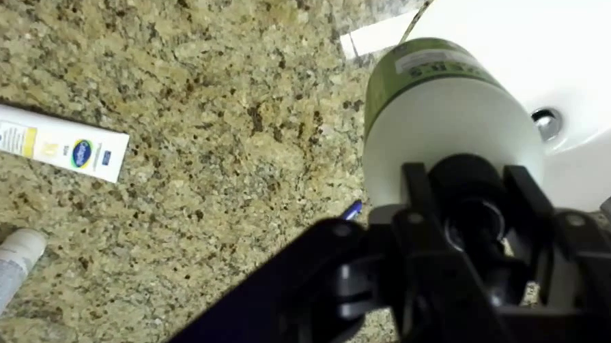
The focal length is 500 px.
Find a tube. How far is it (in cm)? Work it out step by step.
Position in the image: (80, 147)
Edge pixels: (25, 156), (36, 113)
Size in pixels = sqrt((36 - 25)^2 + (156 - 113)^2) = 44 px
Physical size: about 4.4 cm
Depth = focal length * physical size / size in pixels = 500 * 4.4 / 44 = 50.0 cm
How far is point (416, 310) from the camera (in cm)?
9.6
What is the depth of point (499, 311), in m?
0.097
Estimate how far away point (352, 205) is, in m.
0.561
